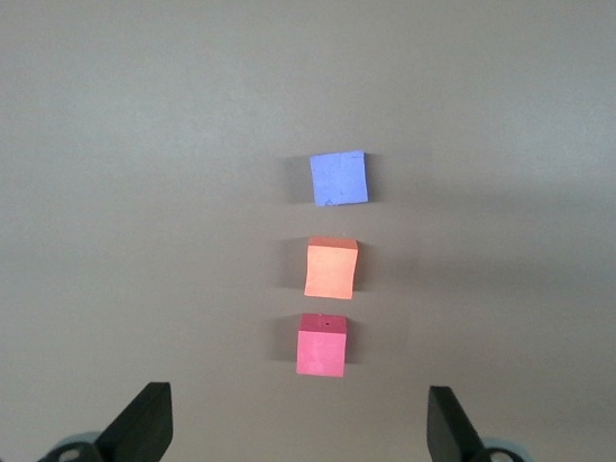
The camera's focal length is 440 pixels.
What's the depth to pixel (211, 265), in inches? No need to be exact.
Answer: 23 in
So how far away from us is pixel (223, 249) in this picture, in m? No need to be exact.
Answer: 0.59 m
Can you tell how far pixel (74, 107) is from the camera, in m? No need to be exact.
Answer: 0.57 m
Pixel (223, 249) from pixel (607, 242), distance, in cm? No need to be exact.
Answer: 51 cm
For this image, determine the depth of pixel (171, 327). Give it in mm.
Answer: 613 mm
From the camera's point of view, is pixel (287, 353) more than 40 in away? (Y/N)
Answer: N
